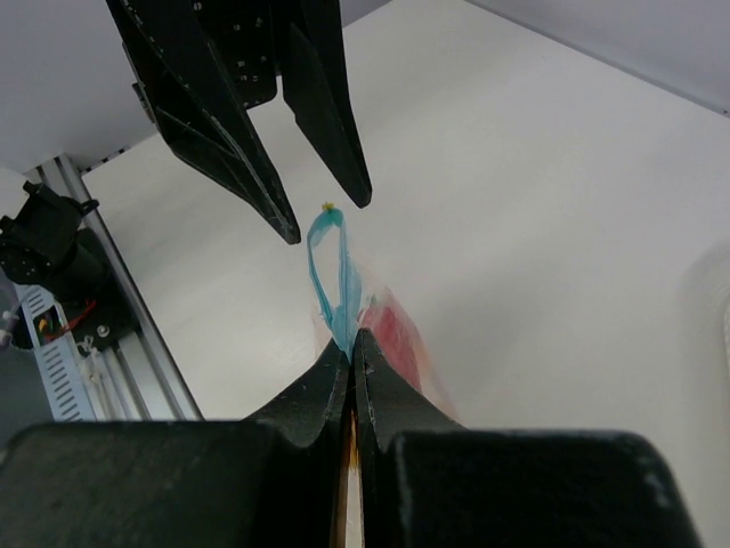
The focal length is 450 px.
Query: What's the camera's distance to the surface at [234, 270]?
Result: 53.9 centimetres
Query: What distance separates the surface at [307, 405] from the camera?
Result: 8.4 centimetres
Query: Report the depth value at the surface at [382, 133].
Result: 62.7 centimetres
